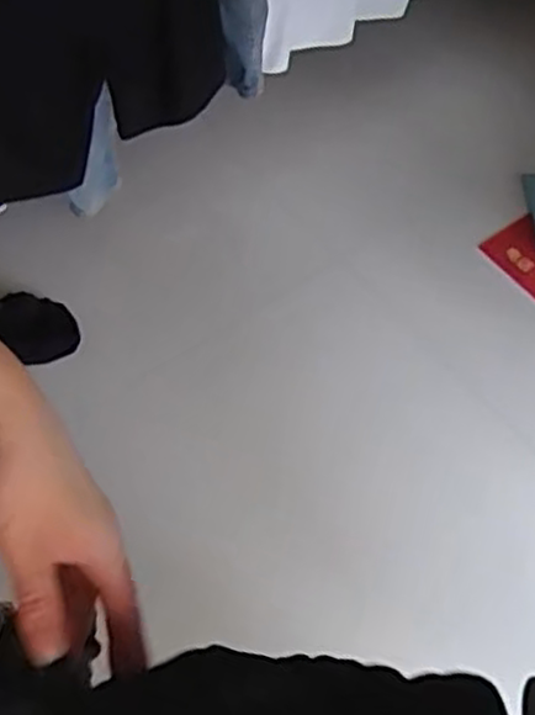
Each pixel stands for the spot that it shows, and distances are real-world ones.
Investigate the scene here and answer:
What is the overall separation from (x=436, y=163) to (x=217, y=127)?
0.474m

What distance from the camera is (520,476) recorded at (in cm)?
161.6

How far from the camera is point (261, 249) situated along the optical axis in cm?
173.8

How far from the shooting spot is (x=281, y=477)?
5.523ft

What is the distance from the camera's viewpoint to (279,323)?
174.2 cm

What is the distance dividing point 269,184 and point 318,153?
0.407 ft

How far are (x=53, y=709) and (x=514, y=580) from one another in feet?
4.283

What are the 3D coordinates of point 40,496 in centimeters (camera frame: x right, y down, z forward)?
(-10.8, 6.6, 39.5)

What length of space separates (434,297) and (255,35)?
0.628 m

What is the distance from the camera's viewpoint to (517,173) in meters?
1.845

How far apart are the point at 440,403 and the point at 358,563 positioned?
1.142ft

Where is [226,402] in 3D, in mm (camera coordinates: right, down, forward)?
(-85, 90, 1707)

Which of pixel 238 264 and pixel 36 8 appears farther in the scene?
pixel 238 264

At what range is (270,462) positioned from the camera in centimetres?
168.9

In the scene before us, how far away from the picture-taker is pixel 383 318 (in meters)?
1.734

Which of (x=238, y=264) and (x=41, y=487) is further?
(x=238, y=264)

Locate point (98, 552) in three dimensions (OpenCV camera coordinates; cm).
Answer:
(-8.6, 9.9, 42.7)

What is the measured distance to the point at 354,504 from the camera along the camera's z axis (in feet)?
5.487

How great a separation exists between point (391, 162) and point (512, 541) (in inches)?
31.07

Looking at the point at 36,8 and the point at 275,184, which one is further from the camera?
the point at 275,184

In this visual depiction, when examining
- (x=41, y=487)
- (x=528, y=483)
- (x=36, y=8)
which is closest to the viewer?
(x=41, y=487)

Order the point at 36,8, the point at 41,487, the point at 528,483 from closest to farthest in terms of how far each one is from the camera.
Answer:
the point at 41,487, the point at 36,8, the point at 528,483

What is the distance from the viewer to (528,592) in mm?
1551
